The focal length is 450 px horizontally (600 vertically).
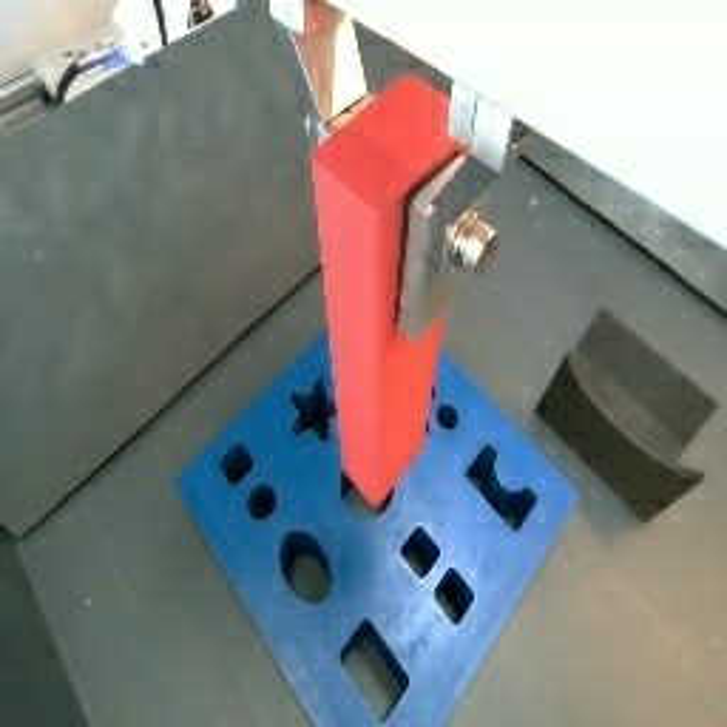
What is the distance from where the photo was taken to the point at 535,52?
0.075 metres

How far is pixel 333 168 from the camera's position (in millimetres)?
117

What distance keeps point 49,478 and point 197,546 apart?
0.136 meters

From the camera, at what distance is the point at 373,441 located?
0.631 ft

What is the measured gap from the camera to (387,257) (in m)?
0.124

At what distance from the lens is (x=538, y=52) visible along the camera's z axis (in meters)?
0.075

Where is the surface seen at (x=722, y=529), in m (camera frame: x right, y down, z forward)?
(0.324, 0.108, 0.388)

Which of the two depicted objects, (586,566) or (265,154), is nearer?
(586,566)

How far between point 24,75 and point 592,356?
2.683ft

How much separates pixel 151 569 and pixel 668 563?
0.437 metres

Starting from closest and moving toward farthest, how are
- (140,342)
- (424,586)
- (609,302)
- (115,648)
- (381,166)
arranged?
(381,166), (424,586), (115,648), (140,342), (609,302)

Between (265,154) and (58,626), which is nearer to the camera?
(58,626)

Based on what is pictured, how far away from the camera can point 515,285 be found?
1.642ft

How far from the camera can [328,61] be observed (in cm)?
12.3

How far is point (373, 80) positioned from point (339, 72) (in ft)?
1.244

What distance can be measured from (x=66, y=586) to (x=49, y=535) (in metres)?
0.041

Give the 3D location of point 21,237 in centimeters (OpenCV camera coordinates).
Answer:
(-25.8, -7.5, 34.1)

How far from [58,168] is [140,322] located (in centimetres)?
11.0

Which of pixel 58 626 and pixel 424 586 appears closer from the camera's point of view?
pixel 424 586

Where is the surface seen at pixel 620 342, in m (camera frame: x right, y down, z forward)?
(0.261, -0.018, 0.434)

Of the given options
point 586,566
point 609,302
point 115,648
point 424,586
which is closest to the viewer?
point 424,586

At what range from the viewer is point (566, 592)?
1.199 feet

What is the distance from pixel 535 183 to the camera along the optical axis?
0.572m
